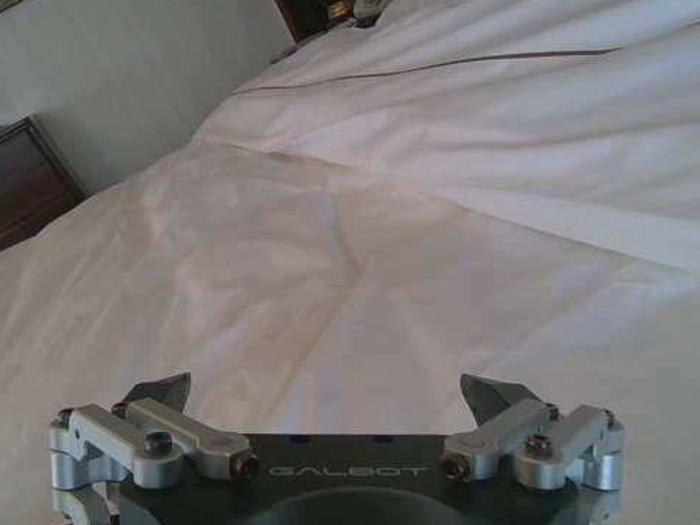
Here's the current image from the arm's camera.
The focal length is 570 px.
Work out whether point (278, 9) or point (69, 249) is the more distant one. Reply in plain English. The farther one is point (278, 9).
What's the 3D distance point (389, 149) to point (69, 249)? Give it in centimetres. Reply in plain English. It's about 70.8cm.
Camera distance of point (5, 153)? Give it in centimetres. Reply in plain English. Close to 249.3cm.
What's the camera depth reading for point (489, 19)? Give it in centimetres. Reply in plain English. It's 63.4cm away.
